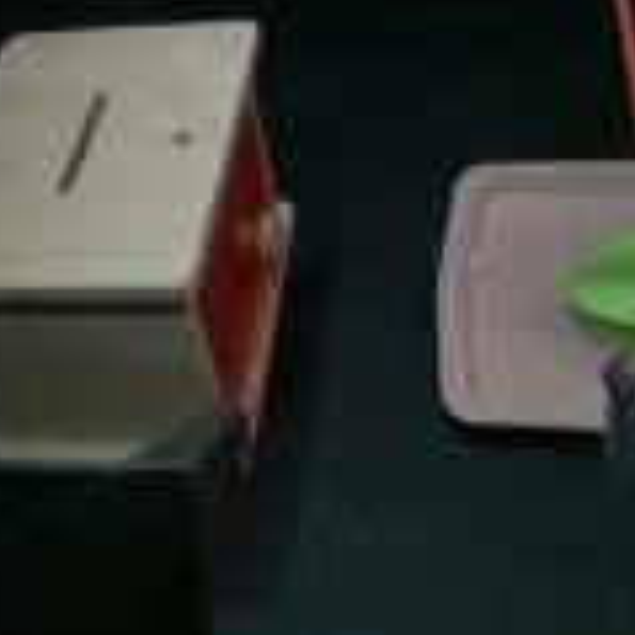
### i need the depth for the point at (40,248)
It's roughly 0.389 m from the lens.

### i need the depth for the point at (482,632)
It's roughly 0.378 m from the lens.

### i need the depth for the point at (312,349)
It's roughly 0.483 m from the lens.

### i need the depth for the point at (450,226)
It's roughly 0.503 m from the lens.

### i need the depth for the point at (189,114)
It's roughly 0.421 m from the lens.

### i need the depth for the point at (589,13)
It's roughly 0.611 m from the lens.

